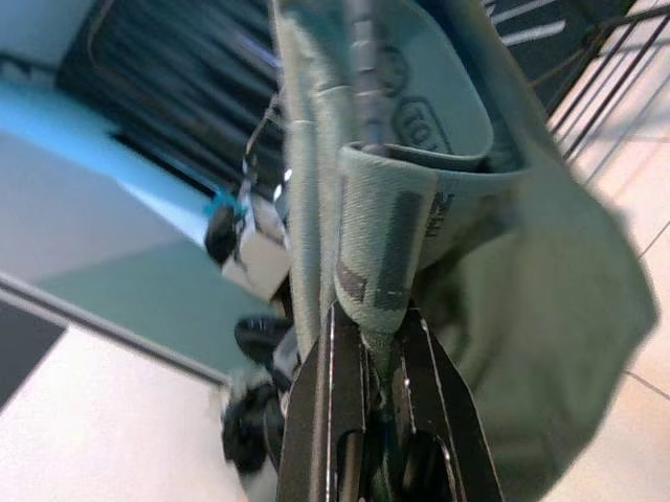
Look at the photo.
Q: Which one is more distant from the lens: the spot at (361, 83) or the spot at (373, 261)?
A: The spot at (361, 83)
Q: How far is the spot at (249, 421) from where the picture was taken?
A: 110cm
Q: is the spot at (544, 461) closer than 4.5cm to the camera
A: Nope
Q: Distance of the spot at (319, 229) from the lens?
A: 11cm
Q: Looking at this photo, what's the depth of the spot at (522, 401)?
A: 11cm
